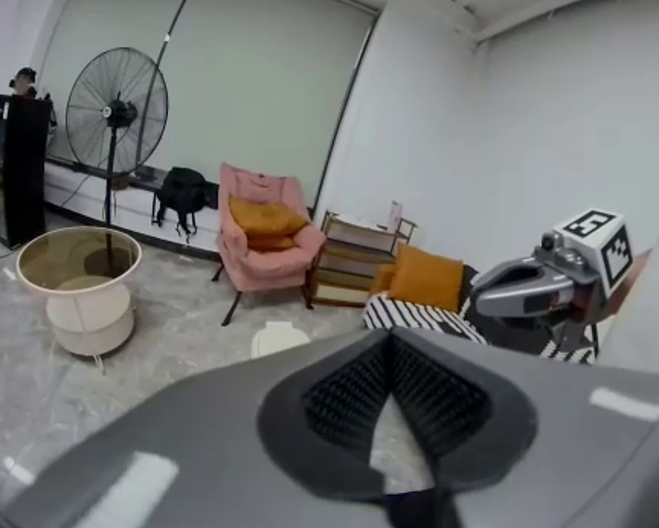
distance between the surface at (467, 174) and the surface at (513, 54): 1.19 m
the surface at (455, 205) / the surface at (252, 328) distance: 1.77 m
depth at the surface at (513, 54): 1.00 m
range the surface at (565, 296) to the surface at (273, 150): 2.10 m
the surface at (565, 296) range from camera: 0.16 m
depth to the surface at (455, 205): 1.67 m
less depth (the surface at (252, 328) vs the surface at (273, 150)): The surface at (252, 328)
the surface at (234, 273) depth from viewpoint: 1.42 m
